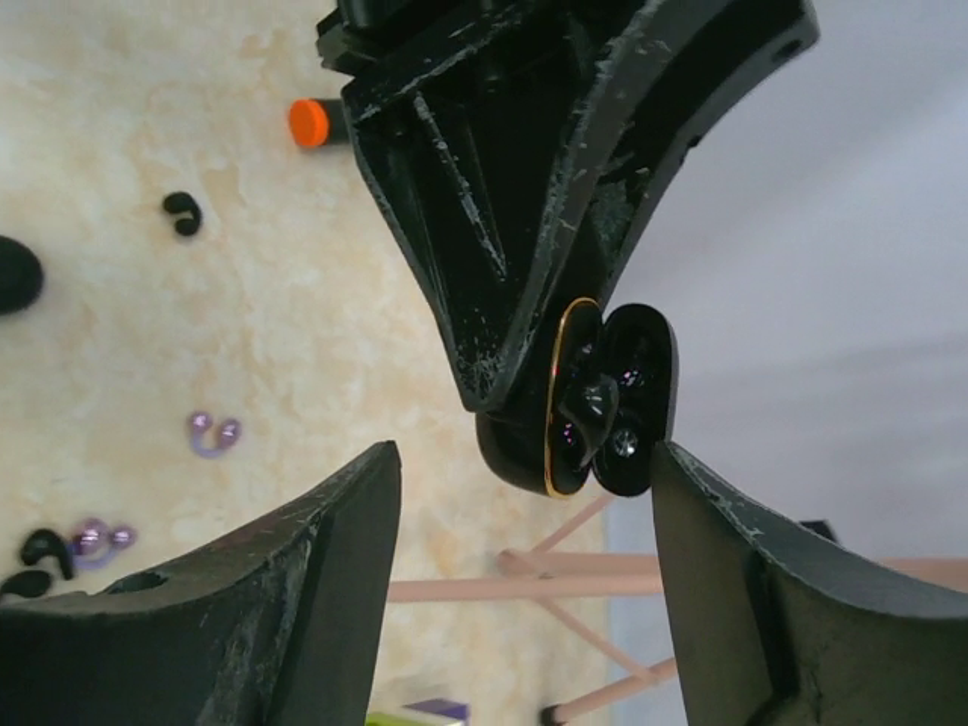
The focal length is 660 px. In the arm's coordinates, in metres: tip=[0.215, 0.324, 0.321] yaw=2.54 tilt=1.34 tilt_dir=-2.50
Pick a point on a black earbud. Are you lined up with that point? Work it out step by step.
Black earbud: at (43, 545)
Spot straight below the gripper: (28, 513)
Offset right in the picture: about 0.007 m
Offset up in the picture: about -0.015 m
Picture right, in the arm's axes = (cos(yaw), sin(yaw)) = (cos(2.54), sin(2.54)) = (-0.824, 0.566)
Picture up, in the arm's axes = (-sin(yaw), cos(yaw)) = (-0.566, -0.824)
Move = offset right * picture right + offset up * picture up = 0.007 * (-0.824, 0.566) + (-0.015) * (-0.566, -0.824) = (0.003, 0.016) m
New position = tip + move = (0.215, 0.324) + (0.003, 0.016) = (0.218, 0.340) m
Length of the move = sqrt(0.003^2 + 0.016^2) = 0.016 m
Lined up (within 0.02 m)? 0.016 < 0.02, so yes
